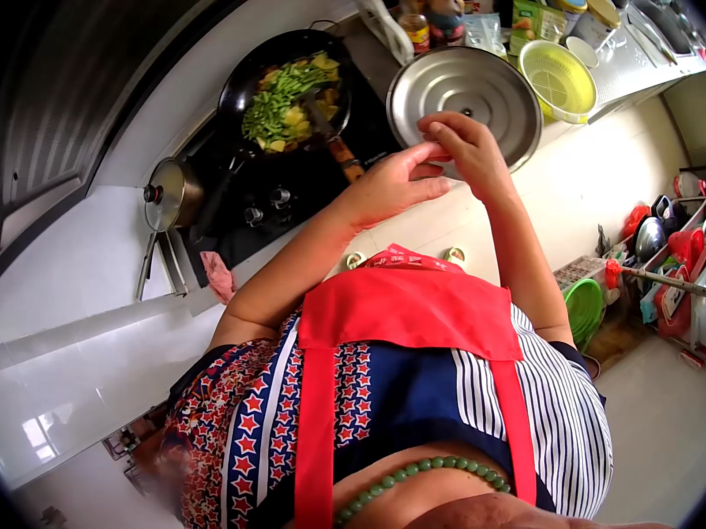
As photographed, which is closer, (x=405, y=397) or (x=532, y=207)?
(x=405, y=397)

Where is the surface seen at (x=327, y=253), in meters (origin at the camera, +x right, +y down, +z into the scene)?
(-0.028, -0.013, 0.299)

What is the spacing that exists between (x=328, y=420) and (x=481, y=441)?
99 mm

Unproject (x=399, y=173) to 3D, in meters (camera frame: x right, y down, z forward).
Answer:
(0.047, -0.092, 0.262)

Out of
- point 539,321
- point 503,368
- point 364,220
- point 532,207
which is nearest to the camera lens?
point 503,368

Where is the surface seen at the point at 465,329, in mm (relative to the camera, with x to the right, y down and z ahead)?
(99, 57, 221)

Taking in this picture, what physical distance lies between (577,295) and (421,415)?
4.335 ft

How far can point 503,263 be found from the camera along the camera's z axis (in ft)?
1.038

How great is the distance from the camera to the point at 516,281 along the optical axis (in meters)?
0.301

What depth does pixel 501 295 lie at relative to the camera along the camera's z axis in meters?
0.266

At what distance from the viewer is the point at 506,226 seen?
273 millimetres

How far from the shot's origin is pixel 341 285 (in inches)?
11.17

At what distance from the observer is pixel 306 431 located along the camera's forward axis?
5.82 inches

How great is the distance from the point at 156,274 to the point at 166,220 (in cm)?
23.3

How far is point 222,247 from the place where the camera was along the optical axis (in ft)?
3.114

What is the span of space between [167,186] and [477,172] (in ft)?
2.293

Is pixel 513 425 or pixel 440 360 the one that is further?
pixel 440 360

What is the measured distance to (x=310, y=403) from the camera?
0.165 m

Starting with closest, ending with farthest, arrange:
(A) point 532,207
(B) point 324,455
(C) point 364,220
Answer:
1. (B) point 324,455
2. (C) point 364,220
3. (A) point 532,207

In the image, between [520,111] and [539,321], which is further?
[520,111]

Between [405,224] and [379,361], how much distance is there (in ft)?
3.993

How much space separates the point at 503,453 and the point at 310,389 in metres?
0.139

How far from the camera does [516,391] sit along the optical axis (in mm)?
162
